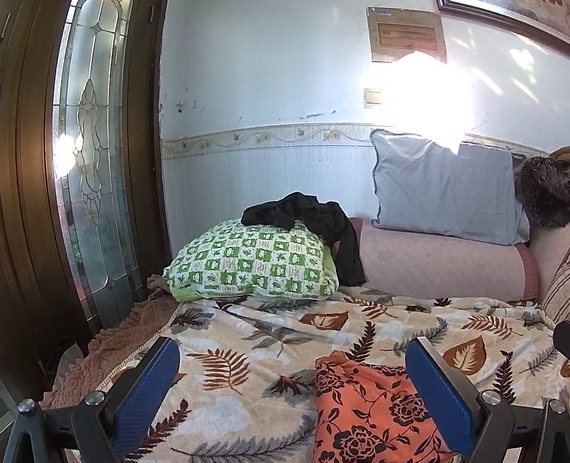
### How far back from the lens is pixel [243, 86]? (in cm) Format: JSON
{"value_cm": 112.6}

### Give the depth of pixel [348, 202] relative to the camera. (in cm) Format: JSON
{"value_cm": 111.0}

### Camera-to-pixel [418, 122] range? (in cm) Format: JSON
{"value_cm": 94.4}

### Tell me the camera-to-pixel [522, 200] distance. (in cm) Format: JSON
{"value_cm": 79.7}

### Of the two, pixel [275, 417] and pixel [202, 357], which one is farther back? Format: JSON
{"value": "pixel [202, 357]"}

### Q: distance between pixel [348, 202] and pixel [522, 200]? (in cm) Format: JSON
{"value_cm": 75.2}

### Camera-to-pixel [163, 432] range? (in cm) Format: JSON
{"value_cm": 35.1}

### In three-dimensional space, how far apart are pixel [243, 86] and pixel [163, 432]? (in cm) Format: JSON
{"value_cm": 127.2}

